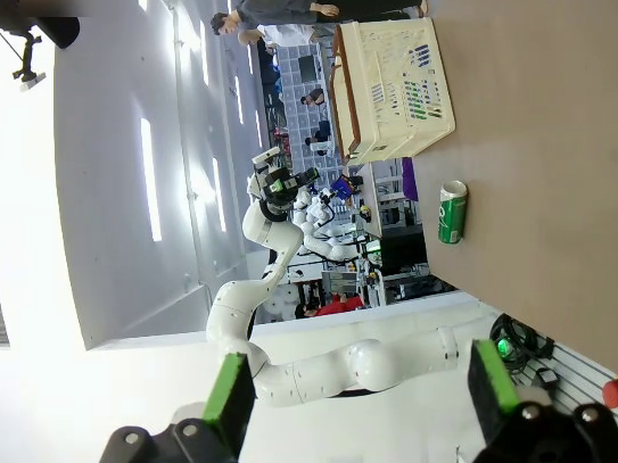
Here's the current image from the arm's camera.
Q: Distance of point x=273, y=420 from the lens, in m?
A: 1.815
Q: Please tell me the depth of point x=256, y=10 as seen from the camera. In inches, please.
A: 91.2
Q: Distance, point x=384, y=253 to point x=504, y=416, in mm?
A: 3388
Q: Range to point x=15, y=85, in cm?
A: 186.2
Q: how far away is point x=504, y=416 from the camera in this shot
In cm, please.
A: 9.1
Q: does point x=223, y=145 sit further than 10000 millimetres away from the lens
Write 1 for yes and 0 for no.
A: 0
